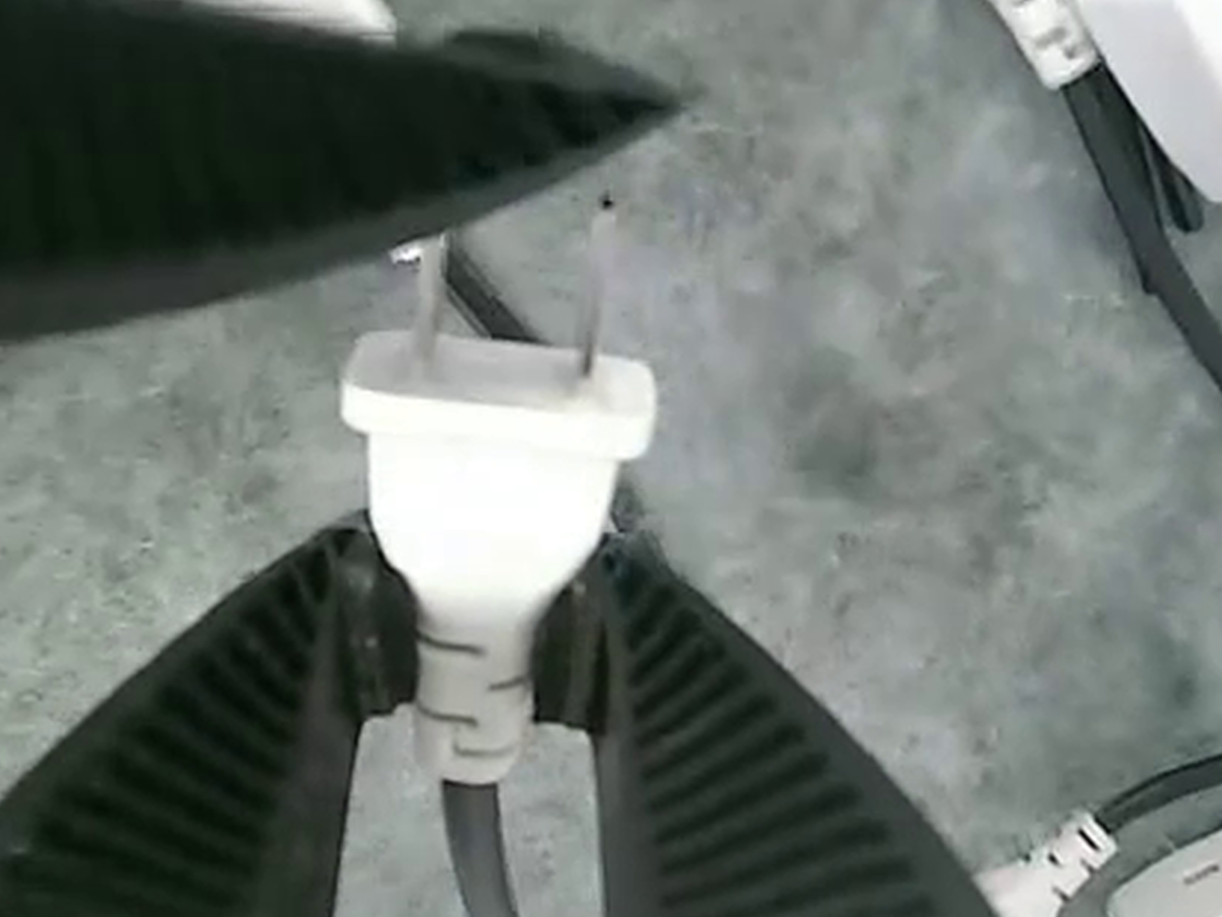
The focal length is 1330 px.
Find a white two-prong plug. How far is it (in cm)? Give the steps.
Pixel: (501, 445)
Opposite edges: (376, 532), (615, 479)
Size in the image = √((615 - 376)² + (532 - 479)²) = 245 px
Actual size ≈ 2.3 cm
Depth = focal length · actual size / size in the image = 1330 · 2.3 / 245 = 12.5 cm
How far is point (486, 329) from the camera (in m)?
0.216
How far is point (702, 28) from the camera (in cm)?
20.6
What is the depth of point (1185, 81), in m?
0.191
